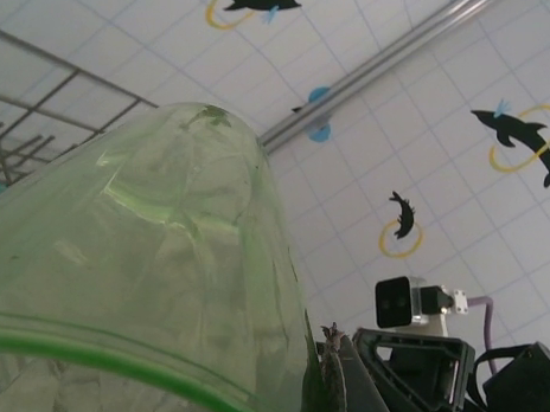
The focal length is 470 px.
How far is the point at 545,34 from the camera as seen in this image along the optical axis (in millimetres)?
750

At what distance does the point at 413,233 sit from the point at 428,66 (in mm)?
305

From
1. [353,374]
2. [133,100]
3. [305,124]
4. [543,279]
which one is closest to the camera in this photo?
[353,374]

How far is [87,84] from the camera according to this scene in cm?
58.9

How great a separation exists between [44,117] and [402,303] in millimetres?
496

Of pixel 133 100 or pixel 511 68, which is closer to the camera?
pixel 133 100

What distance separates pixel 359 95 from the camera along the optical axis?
872 millimetres

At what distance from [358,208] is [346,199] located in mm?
29

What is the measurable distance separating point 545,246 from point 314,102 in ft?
1.555

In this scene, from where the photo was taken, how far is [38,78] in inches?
21.51

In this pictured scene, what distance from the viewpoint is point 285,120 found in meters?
0.897

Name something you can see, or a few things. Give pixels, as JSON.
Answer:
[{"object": "green cup", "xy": [129, 270]}]

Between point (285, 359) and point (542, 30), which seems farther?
point (542, 30)

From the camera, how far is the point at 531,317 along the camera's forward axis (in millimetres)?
717

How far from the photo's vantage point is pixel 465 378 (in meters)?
0.293

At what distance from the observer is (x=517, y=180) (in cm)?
74.7

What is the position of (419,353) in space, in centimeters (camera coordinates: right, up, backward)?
(9.8, -10.0, -31.1)

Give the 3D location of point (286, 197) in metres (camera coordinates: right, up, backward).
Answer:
(0.023, 0.018, -0.913)
